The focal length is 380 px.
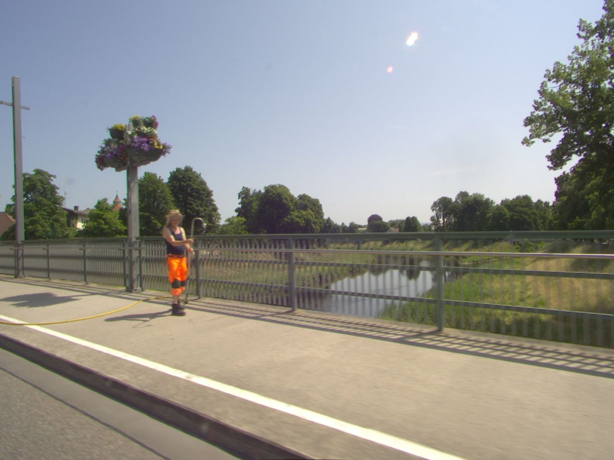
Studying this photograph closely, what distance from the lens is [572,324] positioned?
2831 cm

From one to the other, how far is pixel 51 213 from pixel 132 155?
5558 cm

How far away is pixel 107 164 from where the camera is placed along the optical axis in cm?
979

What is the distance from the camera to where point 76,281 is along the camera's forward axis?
11384mm

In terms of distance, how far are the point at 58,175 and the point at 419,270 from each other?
62484mm

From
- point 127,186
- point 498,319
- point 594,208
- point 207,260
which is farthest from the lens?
point 594,208

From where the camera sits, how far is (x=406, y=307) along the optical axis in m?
29.3

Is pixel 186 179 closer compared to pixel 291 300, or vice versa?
pixel 291 300

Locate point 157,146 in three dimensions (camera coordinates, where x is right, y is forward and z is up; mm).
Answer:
(-3497, 8794, 1867)

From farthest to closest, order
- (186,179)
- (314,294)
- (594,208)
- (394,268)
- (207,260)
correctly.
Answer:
1. (186,179)
2. (594,208)
3. (207,260)
4. (314,294)
5. (394,268)

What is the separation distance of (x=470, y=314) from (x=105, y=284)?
29558 mm

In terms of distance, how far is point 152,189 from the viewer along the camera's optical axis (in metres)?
65.7

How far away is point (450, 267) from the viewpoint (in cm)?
502

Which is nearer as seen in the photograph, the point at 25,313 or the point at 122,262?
the point at 25,313

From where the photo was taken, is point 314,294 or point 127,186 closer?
point 314,294

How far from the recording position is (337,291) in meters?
5.96

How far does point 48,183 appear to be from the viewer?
53.3m

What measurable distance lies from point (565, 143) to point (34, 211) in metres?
61.1

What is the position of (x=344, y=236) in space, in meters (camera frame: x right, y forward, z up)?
(0.59, 5.89, -0.10)

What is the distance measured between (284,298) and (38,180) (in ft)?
194

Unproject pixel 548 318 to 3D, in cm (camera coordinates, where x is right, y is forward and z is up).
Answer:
(2040, 3194, -723)

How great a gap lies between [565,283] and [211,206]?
59575 millimetres

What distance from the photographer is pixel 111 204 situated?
61563 mm
